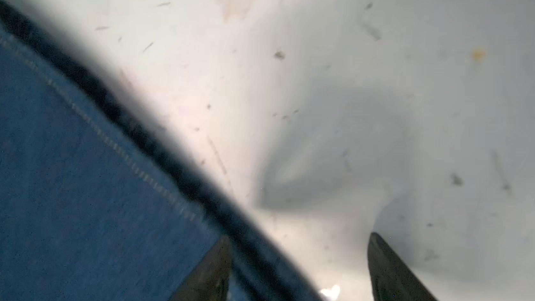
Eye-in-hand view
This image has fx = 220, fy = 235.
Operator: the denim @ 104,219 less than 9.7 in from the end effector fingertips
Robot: Yes
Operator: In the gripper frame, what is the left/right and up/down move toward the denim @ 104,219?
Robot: Left by 4.5 in; down by 0.8 in
